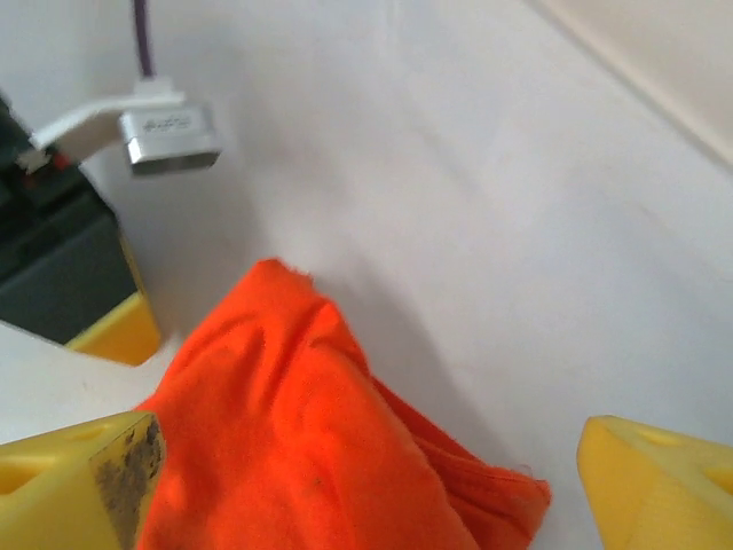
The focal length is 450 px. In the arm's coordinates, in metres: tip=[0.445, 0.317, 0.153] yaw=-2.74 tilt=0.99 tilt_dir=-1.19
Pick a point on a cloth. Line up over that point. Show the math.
Cloth: pixel (288, 425)
Going straight down, the gripper lands at: (363, 477)
Gap right in the image: about -0.032 m
Gap up in the image: about 0.022 m
Image right, in the arm's axes = (cos(yaw), sin(yaw)) = (cos(-2.74), sin(-2.74)) = (-0.920, -0.391)
Image up, in the arm's axes = (-sin(yaw), cos(yaw)) = (0.391, -0.920)
Move = gap right * image right + gap up * image up = -0.032 * (-0.920, -0.391) + 0.022 * (0.391, -0.920) = (0.038, -0.008) m
Goal = tip + move = (0.445, 0.317) + (0.038, -0.008) = (0.483, 0.309) m
Length of the move = sqrt(0.038^2 + (-0.008)^2) = 0.039 m
Already lined up (within 0.02 m)? 0.039 >= 0.02, so no
